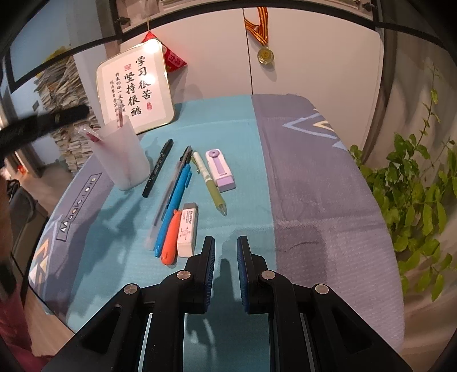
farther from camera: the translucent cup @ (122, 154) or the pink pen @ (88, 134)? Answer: the translucent cup
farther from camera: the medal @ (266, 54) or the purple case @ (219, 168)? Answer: the medal
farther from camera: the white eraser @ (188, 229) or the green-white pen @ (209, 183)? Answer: the green-white pen
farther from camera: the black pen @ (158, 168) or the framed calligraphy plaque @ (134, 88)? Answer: the framed calligraphy plaque
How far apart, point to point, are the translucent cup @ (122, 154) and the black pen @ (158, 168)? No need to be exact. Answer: 0.07 m
